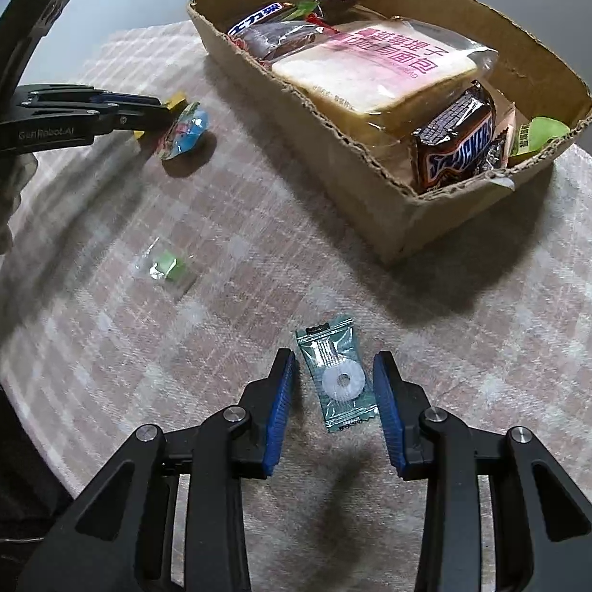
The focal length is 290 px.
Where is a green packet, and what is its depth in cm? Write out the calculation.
Location: (327, 345)
Endpoints: (313, 381), (361, 365)
Size in the image = √((361 - 313)² + (381 - 365)²) = 51 px
Actual size ≈ 2.2 cm
Distance from the camera = focal length · actual size / size in the image = 290 · 2.2 / 51 = 12.5 cm
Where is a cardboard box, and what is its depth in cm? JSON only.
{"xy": [396, 220], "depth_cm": 8.8}
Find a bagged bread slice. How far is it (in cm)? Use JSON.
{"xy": [380, 78], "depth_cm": 11.5}
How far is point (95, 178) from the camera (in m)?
0.16
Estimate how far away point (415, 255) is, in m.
0.14
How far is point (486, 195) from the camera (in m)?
0.09
